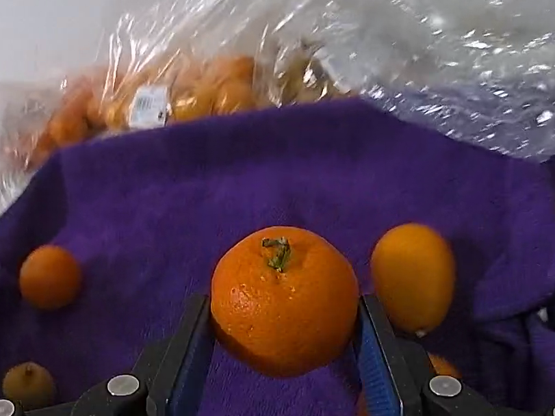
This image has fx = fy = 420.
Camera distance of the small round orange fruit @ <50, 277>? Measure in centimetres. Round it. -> Looks like 21 centimetres.
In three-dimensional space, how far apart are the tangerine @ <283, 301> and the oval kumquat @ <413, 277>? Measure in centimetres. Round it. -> Around 6 centimetres.
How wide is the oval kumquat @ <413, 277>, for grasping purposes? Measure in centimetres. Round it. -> 3 centimetres or so.
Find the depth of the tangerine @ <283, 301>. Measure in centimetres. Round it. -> Estimated at 10 centimetres.
